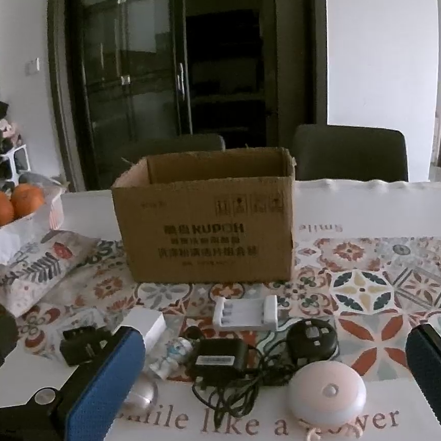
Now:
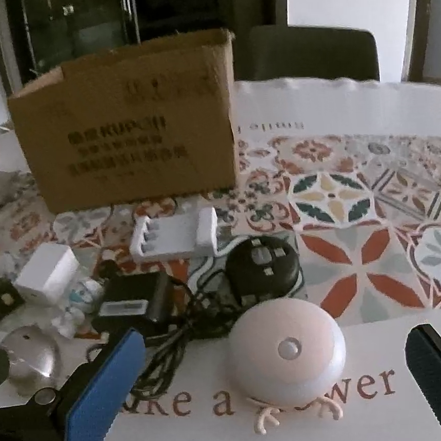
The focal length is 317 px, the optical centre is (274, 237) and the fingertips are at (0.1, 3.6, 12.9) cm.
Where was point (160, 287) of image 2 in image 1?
[242, 348]
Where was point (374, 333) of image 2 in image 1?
[386, 387]
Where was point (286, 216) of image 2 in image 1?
[328, 305]
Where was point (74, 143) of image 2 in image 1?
[168, 233]
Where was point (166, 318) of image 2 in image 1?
[245, 369]
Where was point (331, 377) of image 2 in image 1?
[356, 409]
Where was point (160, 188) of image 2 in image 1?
[231, 275]
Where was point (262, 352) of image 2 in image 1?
[311, 392]
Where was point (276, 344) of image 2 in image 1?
[321, 388]
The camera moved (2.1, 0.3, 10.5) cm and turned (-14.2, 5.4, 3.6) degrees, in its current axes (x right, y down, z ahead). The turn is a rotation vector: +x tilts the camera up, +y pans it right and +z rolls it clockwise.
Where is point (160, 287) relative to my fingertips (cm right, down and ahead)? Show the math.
In image 1: (242, 348)
Lens distortion: too large to triangulate
Estimated depth ≈ 20.0 cm
Right of the camera ≈ -7.6 cm
Down from the camera ≈ 3.3 cm
Offset = (right, down, depth) - fingertips = (-7.6, 3.3, 20.0) - (0.1, 3.6, 12.9) = (-7.7, -0.3, 7.1) cm
Would closing now pinch that exact spot? no
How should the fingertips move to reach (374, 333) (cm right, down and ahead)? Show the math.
In image 1: (386, 387)
Lens distortion: too large to triangulate
Estimated depth ≈ 20.3 cm
Right of the camera ≈ 6.9 cm
Down from the camera ≈ 6.6 cm
Offset = (right, down, depth) - fingertips = (6.9, 6.6, 20.3) - (0.1, 3.6, 12.9) = (6.8, 3.0, 7.4) cm
Would closing now pinch that exact spot? no
